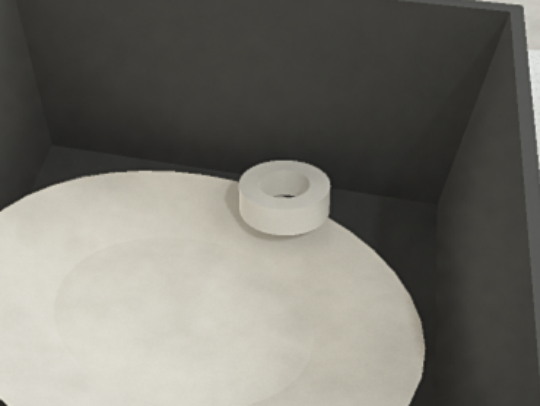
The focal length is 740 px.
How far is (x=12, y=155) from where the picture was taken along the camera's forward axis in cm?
47.8

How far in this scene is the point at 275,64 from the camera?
1.499ft

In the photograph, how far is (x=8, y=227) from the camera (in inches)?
16.26

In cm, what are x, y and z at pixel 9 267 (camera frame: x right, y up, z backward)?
(-14.2, -3.6, -39.1)

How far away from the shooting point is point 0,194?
47.0 centimetres

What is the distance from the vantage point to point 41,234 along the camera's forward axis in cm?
42.4

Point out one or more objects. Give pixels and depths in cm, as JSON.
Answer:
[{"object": "plate", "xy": [184, 327], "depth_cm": 39.3}]

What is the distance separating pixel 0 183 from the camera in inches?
18.38

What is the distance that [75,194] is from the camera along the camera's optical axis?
45.7cm

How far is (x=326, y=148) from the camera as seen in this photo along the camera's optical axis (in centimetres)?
51.0
